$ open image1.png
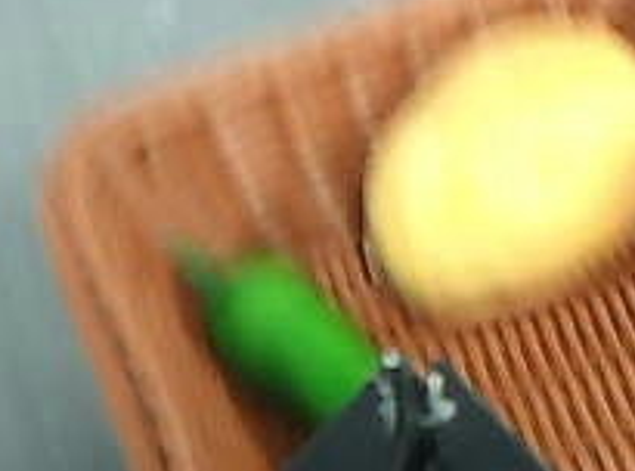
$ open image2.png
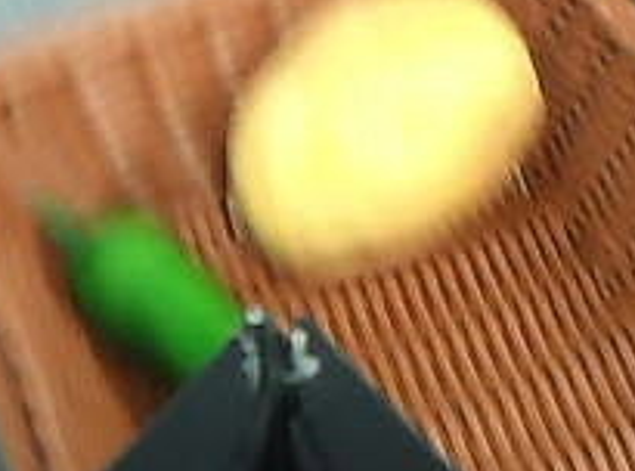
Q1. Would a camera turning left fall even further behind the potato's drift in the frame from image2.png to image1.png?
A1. yes

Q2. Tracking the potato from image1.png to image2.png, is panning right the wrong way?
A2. yes

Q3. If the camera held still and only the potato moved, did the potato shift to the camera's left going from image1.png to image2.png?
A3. yes

